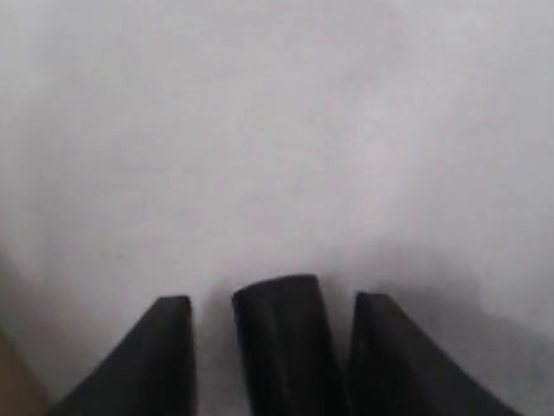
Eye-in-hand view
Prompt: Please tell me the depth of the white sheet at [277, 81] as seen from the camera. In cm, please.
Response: Looks like 16.5 cm.

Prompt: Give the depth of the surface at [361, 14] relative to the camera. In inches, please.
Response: Close to 6.5 in.

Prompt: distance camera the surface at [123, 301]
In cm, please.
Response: Depth: 15.9 cm.

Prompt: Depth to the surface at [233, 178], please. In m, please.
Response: Around 0.161 m.

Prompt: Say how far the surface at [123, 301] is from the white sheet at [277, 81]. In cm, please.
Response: approx 6.9 cm

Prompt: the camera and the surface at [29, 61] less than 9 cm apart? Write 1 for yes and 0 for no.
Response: 0

